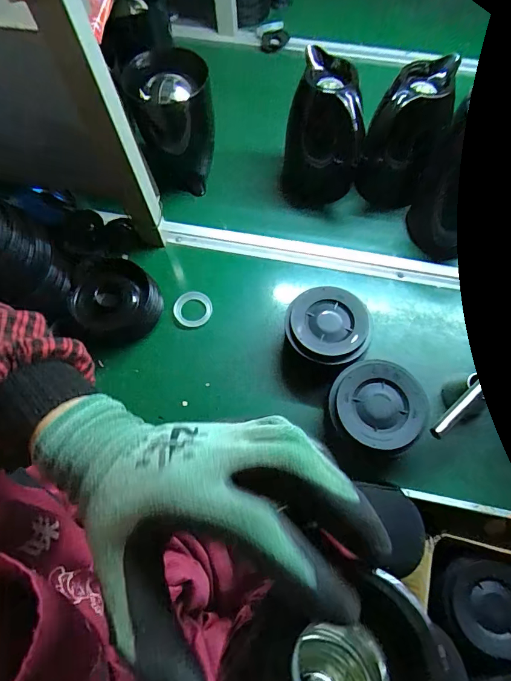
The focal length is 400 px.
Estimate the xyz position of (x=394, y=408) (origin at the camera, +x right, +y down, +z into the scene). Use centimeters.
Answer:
(17.0, 8.3, 49.4)

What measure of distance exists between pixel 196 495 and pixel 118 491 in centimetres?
4.8

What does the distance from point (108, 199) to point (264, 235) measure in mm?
258

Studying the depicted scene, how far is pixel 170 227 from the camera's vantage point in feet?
2.261

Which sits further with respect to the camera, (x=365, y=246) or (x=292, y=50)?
(x=292, y=50)

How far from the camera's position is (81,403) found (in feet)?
0.819

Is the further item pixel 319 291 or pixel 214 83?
pixel 214 83

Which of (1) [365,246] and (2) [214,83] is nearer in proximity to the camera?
(1) [365,246]

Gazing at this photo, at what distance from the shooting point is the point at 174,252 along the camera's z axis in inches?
26.55

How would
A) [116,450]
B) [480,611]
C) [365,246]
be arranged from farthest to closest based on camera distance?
1. [365,246]
2. [480,611]
3. [116,450]

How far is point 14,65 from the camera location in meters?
0.458

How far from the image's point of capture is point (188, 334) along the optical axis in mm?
635

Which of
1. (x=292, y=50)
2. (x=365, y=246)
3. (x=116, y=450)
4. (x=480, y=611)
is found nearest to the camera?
(x=116, y=450)

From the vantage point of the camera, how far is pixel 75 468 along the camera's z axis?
8.78 inches

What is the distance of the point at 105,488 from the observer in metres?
0.206

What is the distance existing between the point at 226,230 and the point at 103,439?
0.516m

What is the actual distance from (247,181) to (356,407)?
0.440 metres

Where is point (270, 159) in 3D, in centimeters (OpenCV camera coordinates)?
(2.7, -31.4, 69.8)

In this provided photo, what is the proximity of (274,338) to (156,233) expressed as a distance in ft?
0.859

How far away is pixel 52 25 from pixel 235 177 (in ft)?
1.192

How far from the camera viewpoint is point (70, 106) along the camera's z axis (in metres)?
0.495

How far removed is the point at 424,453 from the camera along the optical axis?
533 millimetres

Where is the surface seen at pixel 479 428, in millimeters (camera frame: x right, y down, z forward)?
(312, 122, 562)
